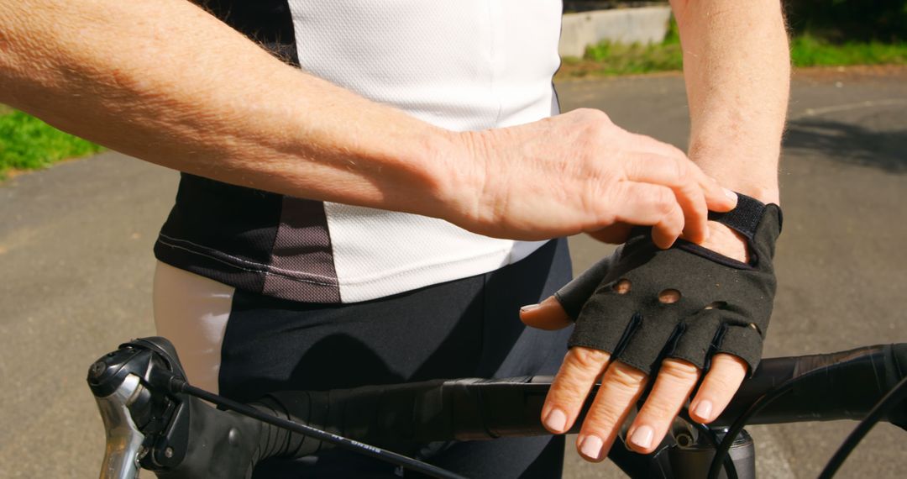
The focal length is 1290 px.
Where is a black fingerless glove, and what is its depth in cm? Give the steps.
Position in the image: (699, 306)
Edge pixels: (574, 329), (773, 270)
Size in the image = sqrt((773 - 574)**2 + (329 - 270)**2) = 208 px
Actual size ~ 11.5 cm
Distance = focal length * actual size / size in the image = 1290 * 11.5 / 208 = 71.3 cm
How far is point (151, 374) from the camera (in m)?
0.675
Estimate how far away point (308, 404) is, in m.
0.784
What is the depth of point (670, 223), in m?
0.697
